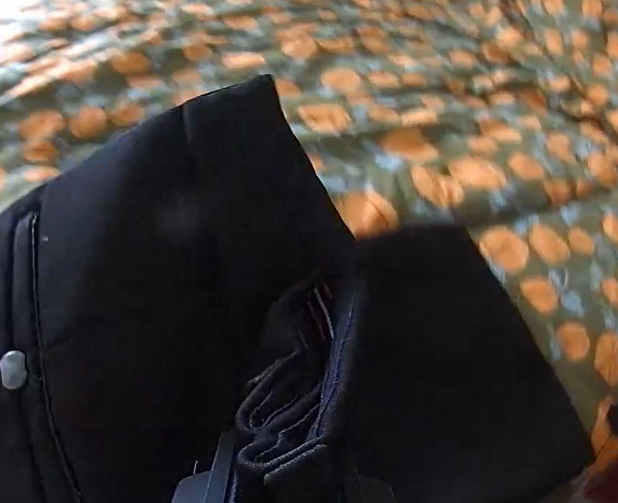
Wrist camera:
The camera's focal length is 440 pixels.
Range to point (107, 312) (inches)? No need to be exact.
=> 5 in
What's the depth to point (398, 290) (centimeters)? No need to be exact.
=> 23 cm
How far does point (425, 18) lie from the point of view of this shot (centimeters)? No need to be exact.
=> 64 cm
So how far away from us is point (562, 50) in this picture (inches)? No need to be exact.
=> 24 in
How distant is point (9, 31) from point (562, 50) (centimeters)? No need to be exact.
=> 92 cm
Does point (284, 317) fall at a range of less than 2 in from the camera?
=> no
